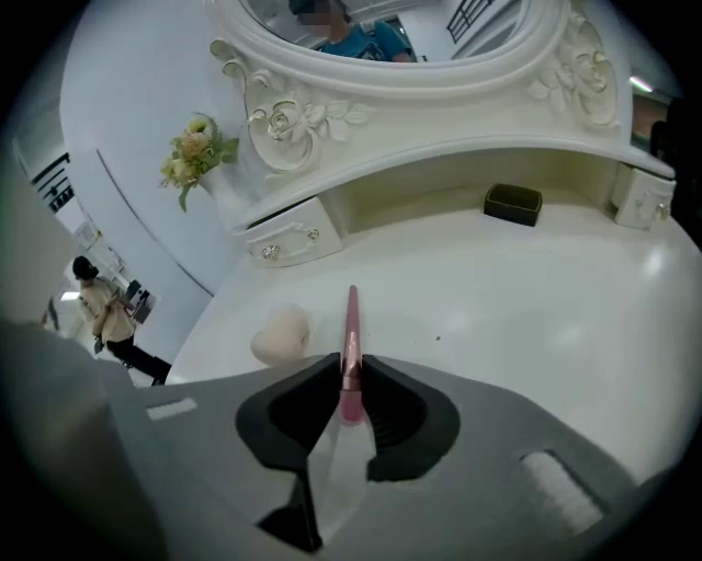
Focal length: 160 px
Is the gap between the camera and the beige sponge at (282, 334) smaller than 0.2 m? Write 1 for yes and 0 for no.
1
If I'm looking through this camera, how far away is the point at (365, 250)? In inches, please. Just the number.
7.8
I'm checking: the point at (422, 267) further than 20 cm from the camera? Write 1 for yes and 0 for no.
0
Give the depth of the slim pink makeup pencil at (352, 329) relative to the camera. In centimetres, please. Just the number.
12.3
